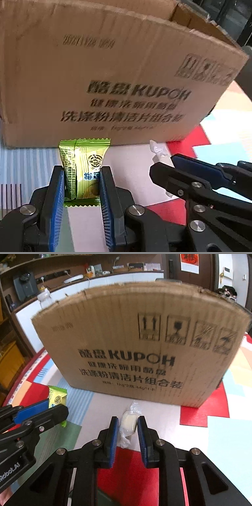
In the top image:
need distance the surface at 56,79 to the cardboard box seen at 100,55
3.5 centimeters
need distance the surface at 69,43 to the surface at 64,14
1.9 centimeters
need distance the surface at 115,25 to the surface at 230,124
35.5 centimeters
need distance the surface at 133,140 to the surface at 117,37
13.8 centimeters
